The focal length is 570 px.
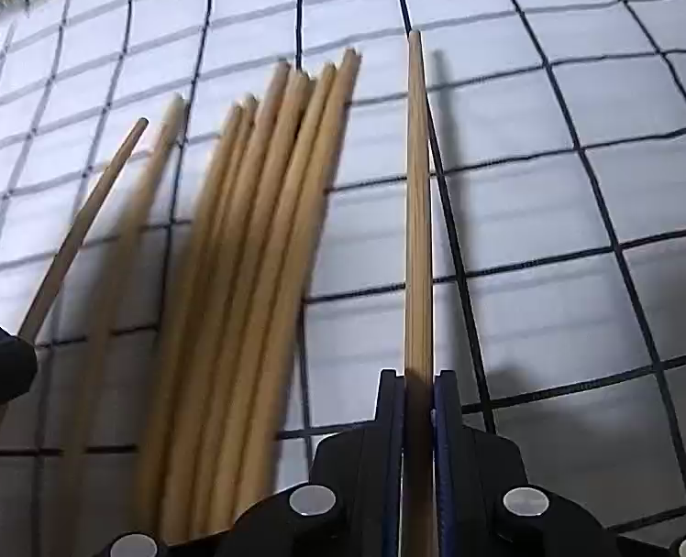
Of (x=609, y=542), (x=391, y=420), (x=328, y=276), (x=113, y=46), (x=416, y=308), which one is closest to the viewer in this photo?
(x=609, y=542)

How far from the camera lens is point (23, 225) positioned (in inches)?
8.45

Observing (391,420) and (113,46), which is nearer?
(391,420)

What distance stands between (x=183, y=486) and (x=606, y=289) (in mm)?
130

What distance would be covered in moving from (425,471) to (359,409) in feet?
0.122

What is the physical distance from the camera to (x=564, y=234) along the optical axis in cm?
15.7

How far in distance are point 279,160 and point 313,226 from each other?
3.2 centimetres

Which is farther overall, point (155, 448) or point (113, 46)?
point (113, 46)

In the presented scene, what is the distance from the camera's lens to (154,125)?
0.224 meters

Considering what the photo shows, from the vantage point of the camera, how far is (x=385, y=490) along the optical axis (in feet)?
0.269

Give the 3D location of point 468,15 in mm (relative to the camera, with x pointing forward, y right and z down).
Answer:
(214, 50, -111)

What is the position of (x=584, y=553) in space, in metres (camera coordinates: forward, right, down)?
(0.063, 0.030, 0.037)

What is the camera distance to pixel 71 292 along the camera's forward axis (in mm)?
190

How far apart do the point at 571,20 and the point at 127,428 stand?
0.727 feet

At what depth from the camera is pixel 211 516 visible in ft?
0.452

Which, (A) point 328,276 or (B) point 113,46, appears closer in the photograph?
(A) point 328,276

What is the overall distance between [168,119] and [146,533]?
0.515ft

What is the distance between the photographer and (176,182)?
7.98 inches

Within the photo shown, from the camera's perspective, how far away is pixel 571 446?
12.8 cm

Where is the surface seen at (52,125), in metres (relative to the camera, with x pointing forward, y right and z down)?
(0.245, -0.145, -0.073)

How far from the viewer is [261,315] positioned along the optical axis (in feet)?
0.537

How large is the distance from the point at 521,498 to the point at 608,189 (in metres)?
0.118

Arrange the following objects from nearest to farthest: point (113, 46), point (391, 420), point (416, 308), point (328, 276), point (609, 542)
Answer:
point (609, 542) → point (391, 420) → point (416, 308) → point (328, 276) → point (113, 46)
